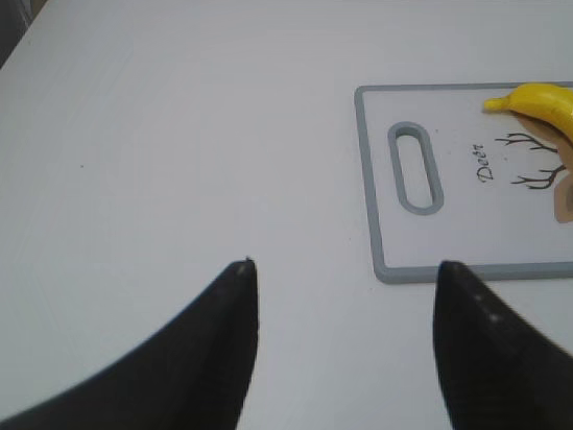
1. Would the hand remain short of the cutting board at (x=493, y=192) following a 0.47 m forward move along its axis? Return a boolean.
false
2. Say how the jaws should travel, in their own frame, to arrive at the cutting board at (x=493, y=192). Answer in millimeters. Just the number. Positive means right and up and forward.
+135, -110, +317
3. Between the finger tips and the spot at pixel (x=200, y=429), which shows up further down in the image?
the spot at pixel (x=200, y=429)
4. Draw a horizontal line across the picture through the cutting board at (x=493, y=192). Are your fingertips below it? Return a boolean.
true
